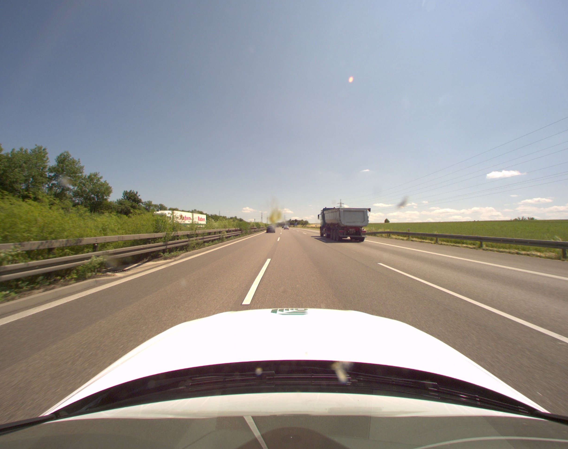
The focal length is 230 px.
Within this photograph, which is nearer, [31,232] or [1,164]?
[31,232]

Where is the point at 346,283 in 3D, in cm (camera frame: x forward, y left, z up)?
(572, -160, -148)

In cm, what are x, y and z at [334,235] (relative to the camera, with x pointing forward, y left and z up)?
(2220, -497, -109)

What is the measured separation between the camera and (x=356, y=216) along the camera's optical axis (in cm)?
1877

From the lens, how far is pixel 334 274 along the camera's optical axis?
6.85m

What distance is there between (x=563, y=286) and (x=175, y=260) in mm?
12219

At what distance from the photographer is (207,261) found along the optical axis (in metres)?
9.64

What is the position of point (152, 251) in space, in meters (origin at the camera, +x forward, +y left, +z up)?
(10.07, 5.77, -1.16)

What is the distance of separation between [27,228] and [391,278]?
890cm

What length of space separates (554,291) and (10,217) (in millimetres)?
11986

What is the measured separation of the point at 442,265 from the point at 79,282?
432 inches

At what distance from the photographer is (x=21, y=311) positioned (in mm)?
4142

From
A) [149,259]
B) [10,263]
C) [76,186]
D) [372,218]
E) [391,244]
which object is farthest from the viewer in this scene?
[76,186]

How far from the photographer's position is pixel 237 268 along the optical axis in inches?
317

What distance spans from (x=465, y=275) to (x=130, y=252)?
10914 millimetres

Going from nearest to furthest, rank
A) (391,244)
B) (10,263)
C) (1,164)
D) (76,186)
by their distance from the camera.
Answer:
(10,263) → (391,244) → (1,164) → (76,186)

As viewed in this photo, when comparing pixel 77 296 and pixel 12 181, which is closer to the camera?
pixel 77 296

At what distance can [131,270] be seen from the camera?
27.4ft

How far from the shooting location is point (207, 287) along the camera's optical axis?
220 inches

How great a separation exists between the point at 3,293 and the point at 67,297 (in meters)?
0.96

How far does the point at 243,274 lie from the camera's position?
6979 mm

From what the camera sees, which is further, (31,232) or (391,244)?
(391,244)

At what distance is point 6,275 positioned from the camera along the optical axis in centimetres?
461
